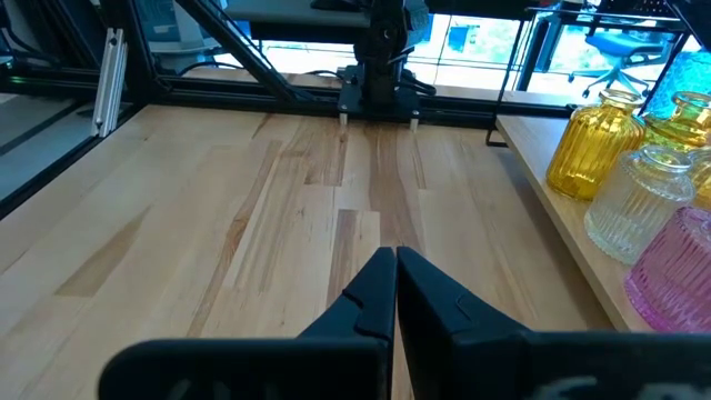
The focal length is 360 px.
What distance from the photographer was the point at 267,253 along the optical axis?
0.329 meters

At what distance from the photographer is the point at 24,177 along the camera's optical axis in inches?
15.35

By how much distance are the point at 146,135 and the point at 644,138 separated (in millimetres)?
567

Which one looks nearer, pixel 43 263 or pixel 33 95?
pixel 43 263

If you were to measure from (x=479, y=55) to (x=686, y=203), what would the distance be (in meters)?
3.367

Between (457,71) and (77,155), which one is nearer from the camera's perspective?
(77,155)

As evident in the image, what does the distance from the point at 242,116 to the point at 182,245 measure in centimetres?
27.3

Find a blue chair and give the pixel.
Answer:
(622, 45)

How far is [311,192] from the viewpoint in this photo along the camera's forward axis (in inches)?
16.01

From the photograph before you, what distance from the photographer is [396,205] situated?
1.314 ft

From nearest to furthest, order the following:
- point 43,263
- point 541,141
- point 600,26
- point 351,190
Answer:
1. point 43,263
2. point 351,190
3. point 541,141
4. point 600,26

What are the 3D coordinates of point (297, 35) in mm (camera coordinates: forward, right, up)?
(852, -154, 392)

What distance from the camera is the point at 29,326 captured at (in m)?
0.257

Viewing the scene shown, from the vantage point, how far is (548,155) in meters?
0.421

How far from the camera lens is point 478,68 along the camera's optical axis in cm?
329.8

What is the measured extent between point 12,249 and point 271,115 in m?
0.343

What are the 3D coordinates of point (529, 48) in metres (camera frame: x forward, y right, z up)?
(2.528, 1.185, 1.073)

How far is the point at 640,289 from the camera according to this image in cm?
25.4
